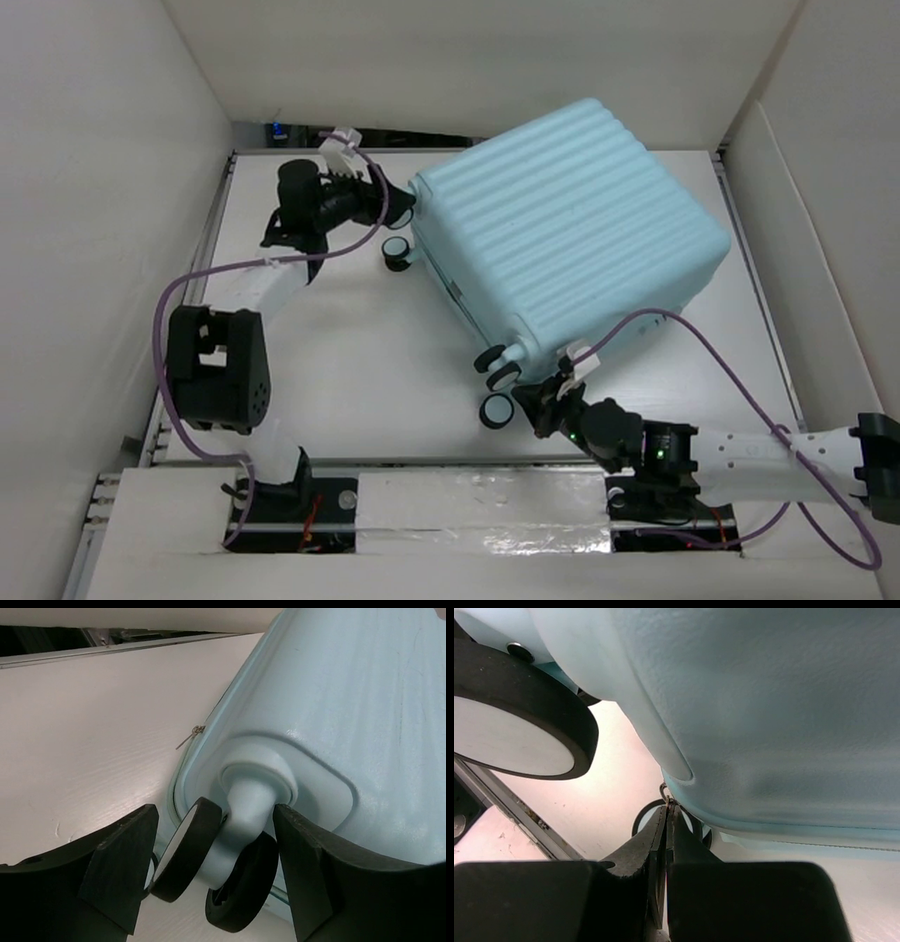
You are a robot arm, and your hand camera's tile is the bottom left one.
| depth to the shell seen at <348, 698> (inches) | 6.8 |
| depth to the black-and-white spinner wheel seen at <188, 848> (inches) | 4.8 |
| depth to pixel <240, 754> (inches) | 5.5 |
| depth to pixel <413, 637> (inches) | 10.6 |
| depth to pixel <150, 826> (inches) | 5.3 |
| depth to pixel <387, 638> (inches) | 9.4 |
